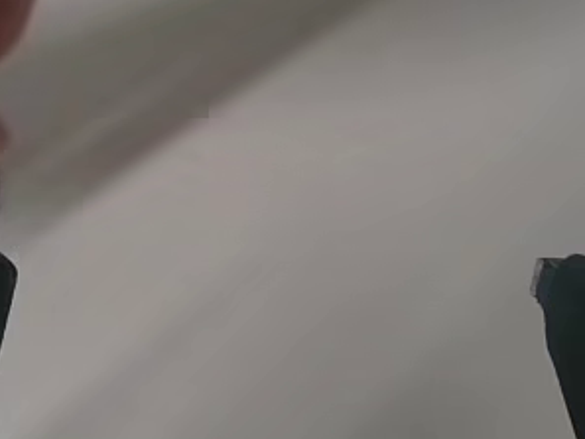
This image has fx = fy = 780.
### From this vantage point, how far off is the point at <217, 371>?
21.3 cm

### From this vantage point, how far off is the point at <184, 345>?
21.9 cm

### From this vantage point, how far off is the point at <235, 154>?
25.7 cm

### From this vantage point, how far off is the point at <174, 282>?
23.1 cm

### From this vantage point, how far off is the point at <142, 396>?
20.9 cm

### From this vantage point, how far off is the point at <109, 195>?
24.9 cm

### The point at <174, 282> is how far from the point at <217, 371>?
3.2 cm

